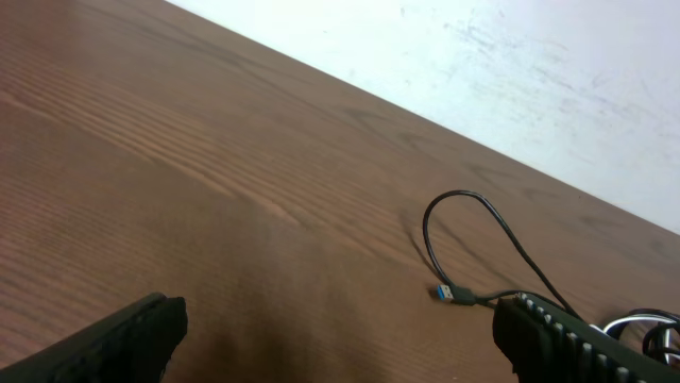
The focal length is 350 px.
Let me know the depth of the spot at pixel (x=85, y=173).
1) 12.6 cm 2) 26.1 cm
2
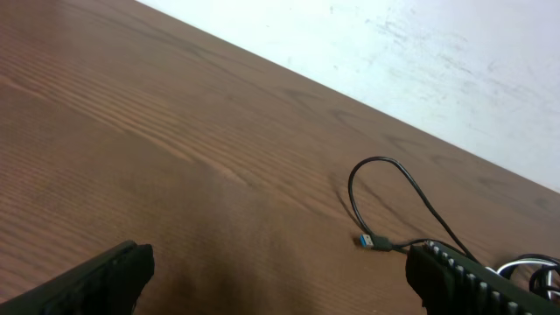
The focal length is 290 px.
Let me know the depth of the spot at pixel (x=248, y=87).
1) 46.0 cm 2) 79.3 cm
1
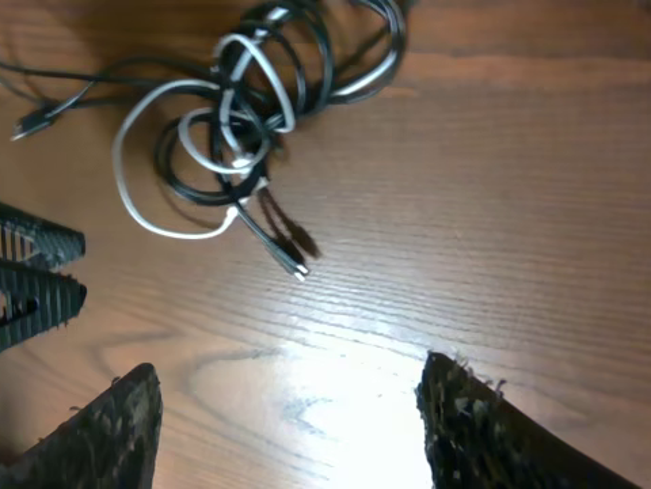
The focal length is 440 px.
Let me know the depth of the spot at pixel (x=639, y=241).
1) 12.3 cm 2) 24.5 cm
2
